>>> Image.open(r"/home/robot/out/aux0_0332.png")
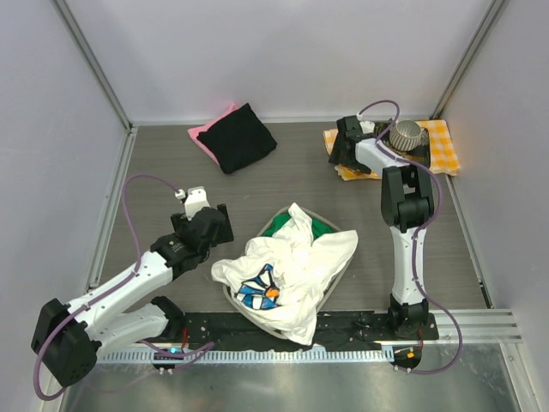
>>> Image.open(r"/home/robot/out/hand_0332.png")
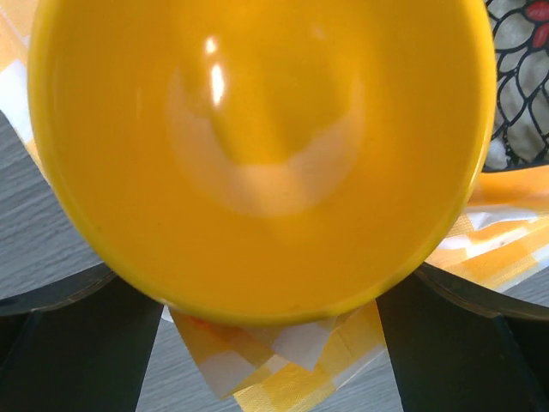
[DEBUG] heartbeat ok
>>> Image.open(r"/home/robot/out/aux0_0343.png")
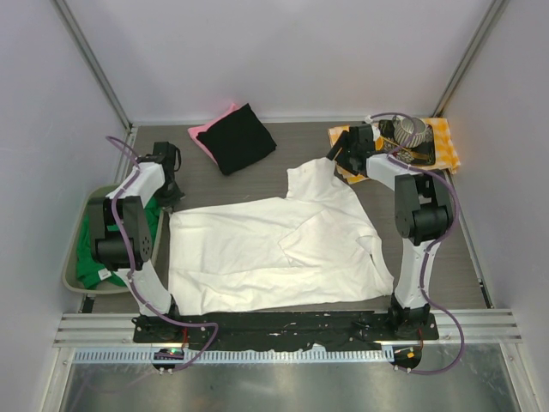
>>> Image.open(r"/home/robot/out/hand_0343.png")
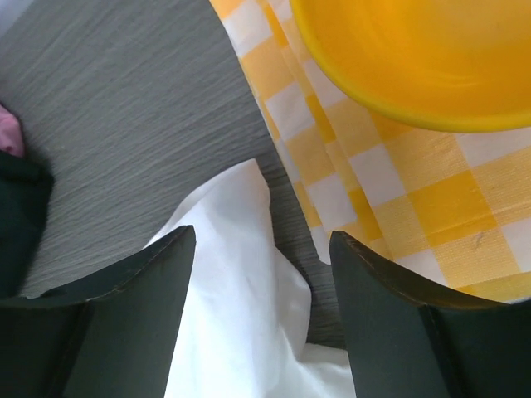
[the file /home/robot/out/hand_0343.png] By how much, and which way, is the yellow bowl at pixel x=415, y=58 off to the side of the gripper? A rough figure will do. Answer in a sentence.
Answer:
The TCP must translate sideways to align with the yellow bowl at pixel x=415, y=58, by 6 cm right.
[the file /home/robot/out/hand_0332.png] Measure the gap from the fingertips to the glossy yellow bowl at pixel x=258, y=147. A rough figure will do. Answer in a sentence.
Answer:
The gap from the gripper tips to the glossy yellow bowl at pixel x=258, y=147 is around 5 cm.
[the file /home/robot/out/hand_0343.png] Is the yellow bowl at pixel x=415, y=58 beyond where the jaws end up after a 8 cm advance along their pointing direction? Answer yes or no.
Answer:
no
